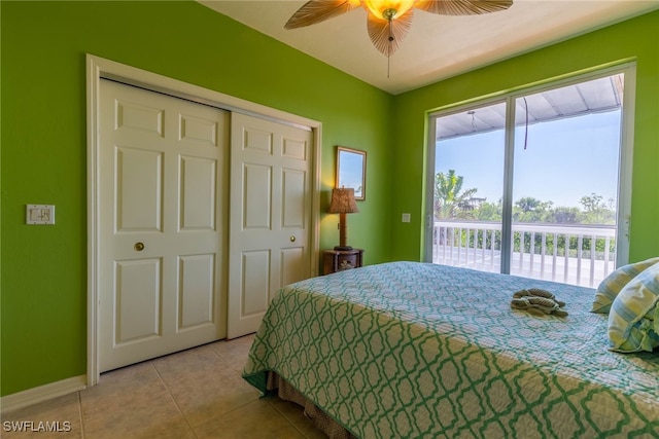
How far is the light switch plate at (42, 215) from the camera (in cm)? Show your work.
Edge pixels: (25, 214), (55, 214)
True size ≈ 16.4 cm
Size in the image = 55 − 25 = 30 px
Focal length ≈ 290 px
Distance from the camera = focal length × true size ÷ size in the image = 290 × 16.4 ÷ 30 = 158.5 cm
